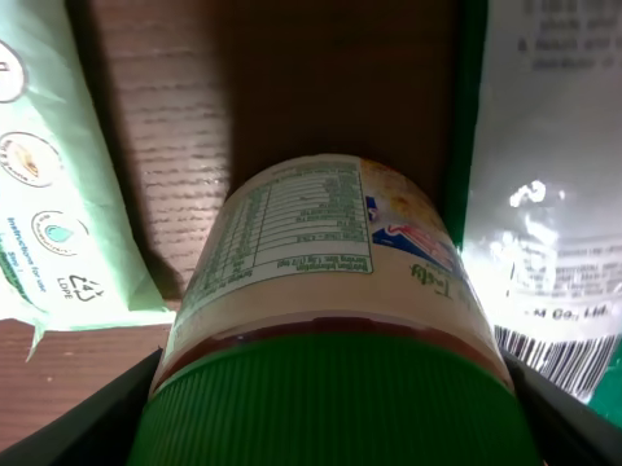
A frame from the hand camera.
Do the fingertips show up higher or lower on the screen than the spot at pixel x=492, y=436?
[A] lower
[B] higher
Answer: [B]
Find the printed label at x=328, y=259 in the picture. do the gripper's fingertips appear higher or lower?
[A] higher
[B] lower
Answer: [B]
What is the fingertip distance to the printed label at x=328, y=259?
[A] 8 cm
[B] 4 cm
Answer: [B]
